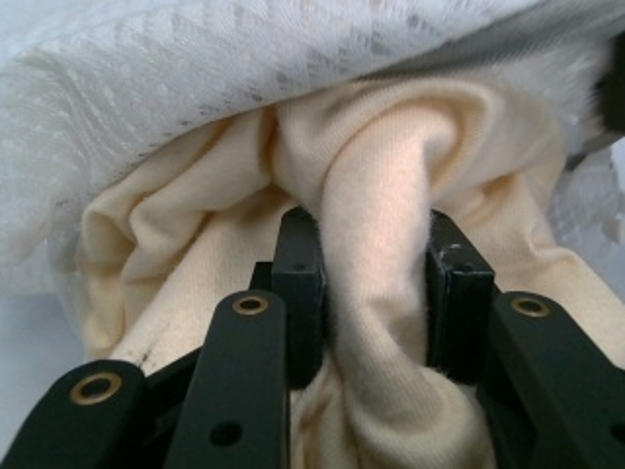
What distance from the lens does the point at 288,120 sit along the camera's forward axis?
0.09m

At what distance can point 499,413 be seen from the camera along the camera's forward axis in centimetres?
6.8

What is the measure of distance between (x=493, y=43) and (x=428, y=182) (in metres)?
0.03

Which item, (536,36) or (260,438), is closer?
(260,438)

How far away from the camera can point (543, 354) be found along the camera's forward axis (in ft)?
0.20

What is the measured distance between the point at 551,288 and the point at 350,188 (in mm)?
58

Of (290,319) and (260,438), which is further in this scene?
(290,319)

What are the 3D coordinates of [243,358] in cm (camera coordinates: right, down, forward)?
(-1.0, 1.8, 6.2)

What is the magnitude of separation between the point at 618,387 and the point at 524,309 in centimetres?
2.0

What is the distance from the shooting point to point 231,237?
0.346 feet

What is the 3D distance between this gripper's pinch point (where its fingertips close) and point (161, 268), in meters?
0.05

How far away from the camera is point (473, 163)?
9.2 centimetres

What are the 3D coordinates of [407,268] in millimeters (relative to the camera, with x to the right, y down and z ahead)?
(19, 7, 83)

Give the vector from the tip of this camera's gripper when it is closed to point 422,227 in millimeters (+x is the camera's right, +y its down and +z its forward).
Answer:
(10, -8, -26)

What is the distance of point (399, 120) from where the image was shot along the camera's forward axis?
0.278 feet

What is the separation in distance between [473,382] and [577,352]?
2.7 cm

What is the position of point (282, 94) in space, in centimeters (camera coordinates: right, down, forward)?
(-0.6, -2.8, 8.5)

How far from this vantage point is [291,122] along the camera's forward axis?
0.09m

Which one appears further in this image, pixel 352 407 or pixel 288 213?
pixel 288 213

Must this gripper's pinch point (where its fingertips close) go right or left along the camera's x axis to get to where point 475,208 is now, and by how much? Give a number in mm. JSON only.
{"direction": "right", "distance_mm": 29}

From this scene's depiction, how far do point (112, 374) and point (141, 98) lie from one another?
2.29 inches

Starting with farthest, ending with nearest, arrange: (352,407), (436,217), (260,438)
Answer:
(436,217) → (352,407) → (260,438)

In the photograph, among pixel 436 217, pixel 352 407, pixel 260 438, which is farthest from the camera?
pixel 436 217

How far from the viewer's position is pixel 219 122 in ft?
0.32

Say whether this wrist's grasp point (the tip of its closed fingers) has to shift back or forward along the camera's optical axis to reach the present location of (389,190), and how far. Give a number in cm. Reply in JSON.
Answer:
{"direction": "back", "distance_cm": 3.0}

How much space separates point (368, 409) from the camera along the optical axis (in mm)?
76

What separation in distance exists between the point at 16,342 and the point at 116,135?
0.369ft
